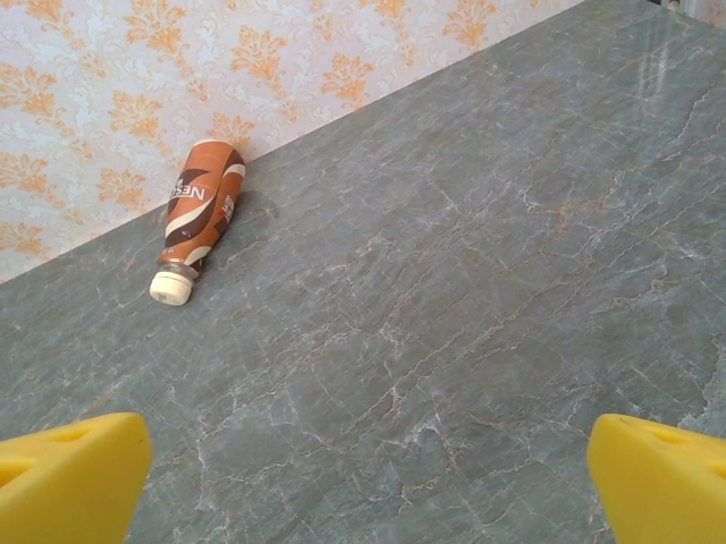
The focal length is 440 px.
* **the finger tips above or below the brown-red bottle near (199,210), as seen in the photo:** Below.
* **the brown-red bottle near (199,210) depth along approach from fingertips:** 0.313 m.
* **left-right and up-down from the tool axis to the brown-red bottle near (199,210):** Left by 0.152 m; down by 0.055 m.
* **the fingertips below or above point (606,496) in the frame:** Above.
